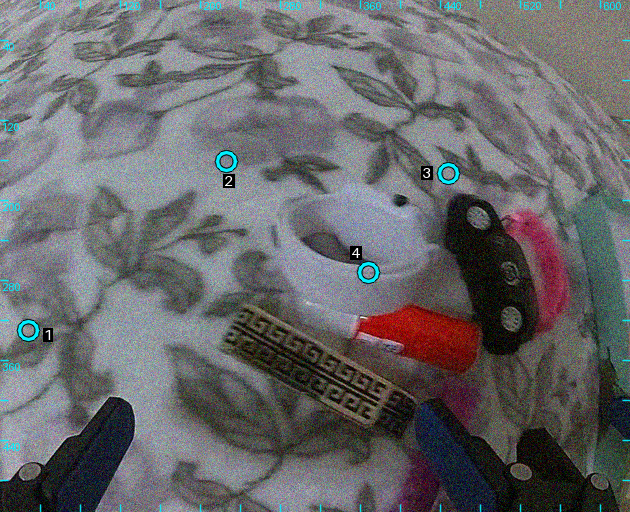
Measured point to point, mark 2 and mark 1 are 13 cm apart.
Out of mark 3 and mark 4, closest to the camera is mark 4.
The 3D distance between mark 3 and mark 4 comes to 11 cm.
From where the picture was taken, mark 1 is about 11 cm away.
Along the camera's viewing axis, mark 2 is 15 cm out.
